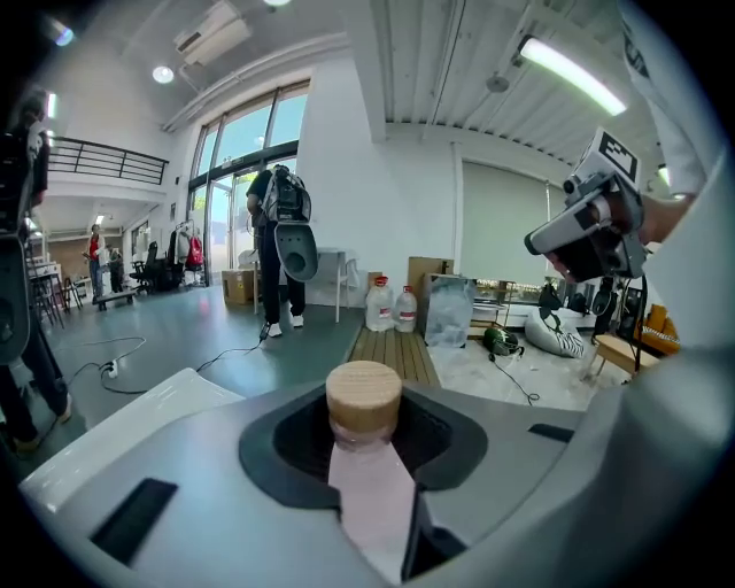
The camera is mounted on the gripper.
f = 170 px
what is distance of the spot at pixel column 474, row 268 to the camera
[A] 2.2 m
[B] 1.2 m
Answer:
[A] 2.2 m
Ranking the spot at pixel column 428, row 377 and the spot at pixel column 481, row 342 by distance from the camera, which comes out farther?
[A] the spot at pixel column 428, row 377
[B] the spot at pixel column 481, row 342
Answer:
[B] the spot at pixel column 481, row 342
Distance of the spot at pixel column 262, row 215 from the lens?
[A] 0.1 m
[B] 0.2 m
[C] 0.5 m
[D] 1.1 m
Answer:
[D] 1.1 m
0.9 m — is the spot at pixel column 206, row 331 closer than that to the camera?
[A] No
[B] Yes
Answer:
[A] No
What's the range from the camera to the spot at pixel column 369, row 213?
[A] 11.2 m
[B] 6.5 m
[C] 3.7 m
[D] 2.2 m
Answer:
[D] 2.2 m
